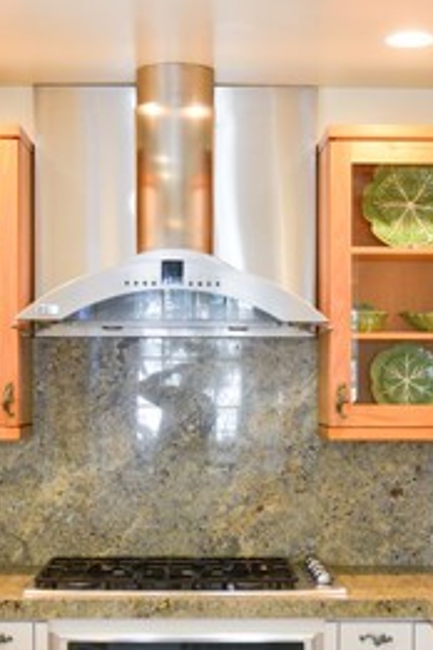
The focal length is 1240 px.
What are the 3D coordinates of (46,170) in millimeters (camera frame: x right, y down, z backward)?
(-532, -474, -3956)

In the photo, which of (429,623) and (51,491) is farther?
(51,491)

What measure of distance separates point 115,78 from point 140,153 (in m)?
0.25

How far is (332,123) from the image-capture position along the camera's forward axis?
404 cm

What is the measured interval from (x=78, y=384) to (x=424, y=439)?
112 centimetres

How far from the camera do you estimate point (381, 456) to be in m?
4.04

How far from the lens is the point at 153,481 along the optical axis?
402cm

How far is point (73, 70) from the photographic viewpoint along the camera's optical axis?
12.7ft

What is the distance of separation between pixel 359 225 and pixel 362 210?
0.05m

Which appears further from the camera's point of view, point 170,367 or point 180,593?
point 170,367

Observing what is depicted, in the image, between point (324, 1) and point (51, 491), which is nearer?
point (324, 1)

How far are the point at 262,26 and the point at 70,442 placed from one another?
144cm

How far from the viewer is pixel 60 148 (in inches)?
156

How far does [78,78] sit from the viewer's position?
3938 mm

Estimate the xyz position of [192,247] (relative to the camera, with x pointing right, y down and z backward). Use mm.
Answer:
(-72, -228, -3805)

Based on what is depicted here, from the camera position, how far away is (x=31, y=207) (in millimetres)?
3914

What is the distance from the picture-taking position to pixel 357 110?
160 inches

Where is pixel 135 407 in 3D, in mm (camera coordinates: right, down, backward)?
(-263, 267, -4032)

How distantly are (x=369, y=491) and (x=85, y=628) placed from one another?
1139 millimetres

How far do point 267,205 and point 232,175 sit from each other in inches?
5.7

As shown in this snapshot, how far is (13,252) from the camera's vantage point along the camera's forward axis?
376 cm
